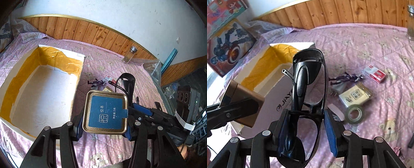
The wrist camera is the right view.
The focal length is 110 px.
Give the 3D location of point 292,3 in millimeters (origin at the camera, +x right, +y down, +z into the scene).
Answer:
(-116, -543, 597)

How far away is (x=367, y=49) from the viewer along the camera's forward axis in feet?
1.31

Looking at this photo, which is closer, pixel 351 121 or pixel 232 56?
pixel 351 121

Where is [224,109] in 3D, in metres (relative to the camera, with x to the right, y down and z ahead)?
(-0.087, 0.026, 0.085)

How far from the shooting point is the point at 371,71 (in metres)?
0.30

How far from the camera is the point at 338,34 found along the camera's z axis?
0.55 metres

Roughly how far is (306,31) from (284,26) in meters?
0.22

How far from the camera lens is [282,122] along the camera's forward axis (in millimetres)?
91

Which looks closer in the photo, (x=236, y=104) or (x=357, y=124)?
(x=236, y=104)

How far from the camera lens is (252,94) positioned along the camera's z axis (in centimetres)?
11.3

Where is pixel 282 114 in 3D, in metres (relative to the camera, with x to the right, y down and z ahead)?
(-0.028, 0.031, 0.106)

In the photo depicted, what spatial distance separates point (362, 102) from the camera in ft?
0.81

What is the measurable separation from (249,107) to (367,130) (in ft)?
0.79

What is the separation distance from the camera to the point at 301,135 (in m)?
0.26

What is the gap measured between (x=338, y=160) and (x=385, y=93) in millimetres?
213

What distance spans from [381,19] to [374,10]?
6.8 cm

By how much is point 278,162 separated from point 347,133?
0.23 m

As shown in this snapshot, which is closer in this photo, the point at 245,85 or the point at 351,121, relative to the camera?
the point at 351,121

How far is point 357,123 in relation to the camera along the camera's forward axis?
0.23 meters

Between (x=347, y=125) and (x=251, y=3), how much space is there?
1.08m

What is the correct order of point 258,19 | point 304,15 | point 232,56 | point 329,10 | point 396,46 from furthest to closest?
point 258,19 → point 232,56 → point 304,15 → point 329,10 → point 396,46

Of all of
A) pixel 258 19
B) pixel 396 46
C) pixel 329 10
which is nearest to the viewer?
pixel 396 46

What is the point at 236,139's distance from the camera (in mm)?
62
